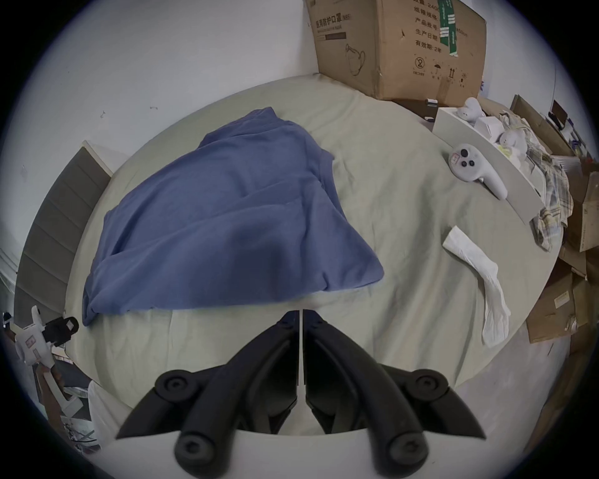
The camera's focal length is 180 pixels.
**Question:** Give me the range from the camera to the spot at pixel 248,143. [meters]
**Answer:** 0.291 meters

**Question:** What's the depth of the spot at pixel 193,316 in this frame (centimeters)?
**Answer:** 16.8 centimeters

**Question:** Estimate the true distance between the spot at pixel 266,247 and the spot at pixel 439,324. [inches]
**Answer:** 7.9 inches

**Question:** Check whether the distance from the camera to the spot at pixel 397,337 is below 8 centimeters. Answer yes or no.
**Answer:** no

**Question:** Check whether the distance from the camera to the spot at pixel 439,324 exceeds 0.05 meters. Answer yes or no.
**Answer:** yes

